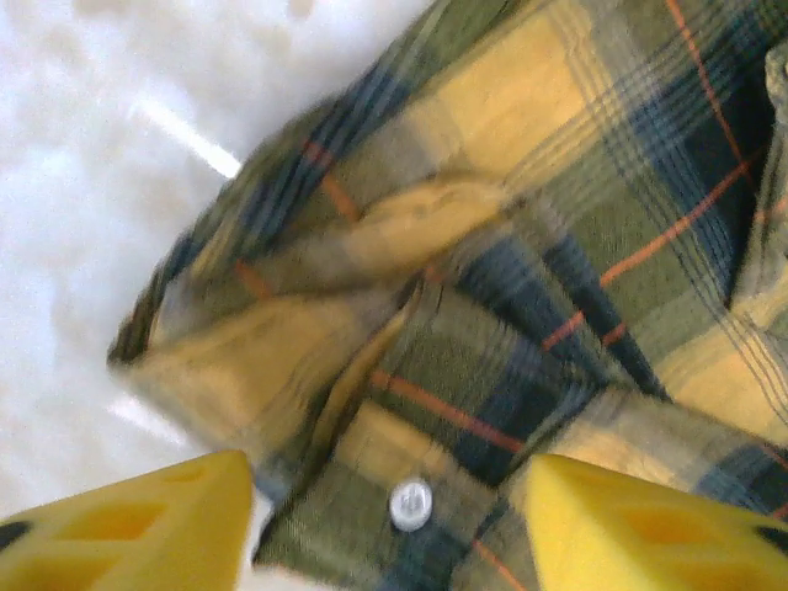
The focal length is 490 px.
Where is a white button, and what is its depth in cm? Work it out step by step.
Position in the image: (409, 501)
Opposite edges: (410, 480), (410, 532)
Size in pixels = 532 − 480 = 52 px
True size ≈ 1.4 cm
Distance from the camera = focal length × true size / size in pixels = 490 × 1.4 / 52 = 13.2 cm
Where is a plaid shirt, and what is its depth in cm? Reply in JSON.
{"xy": [505, 255], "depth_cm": 14.6}
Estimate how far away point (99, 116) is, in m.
0.124
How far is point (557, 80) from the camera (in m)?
0.133
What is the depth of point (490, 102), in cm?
13.0
